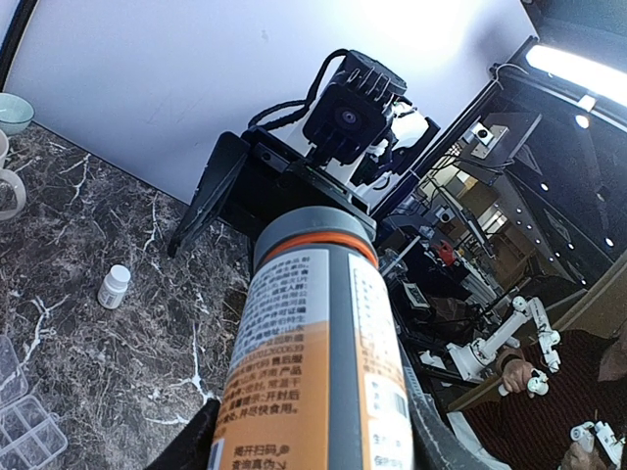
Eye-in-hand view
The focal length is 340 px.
In this picture, how far from the camera is the point at 500,264? Roughly 459.5 centimetres.
Work out how far the point at 217,438 is from the point at 42,62. I'd say 83.0 centimetres.
Looking at this photo, would you say the point at 42,62 is nearer to the camera than the point at 355,356? Reply YES or NO. NO
So how far away from us is the point at 217,438 in this picture? It's roughly 6.5 centimetres from the lens.
Depth ordering question: the point at 60,222 in front of the point at 357,78 relative to the camera? Reply YES or NO. NO
What's the z-distance of the point at 376,16 from the camera? Estimated at 60.6 centimetres.
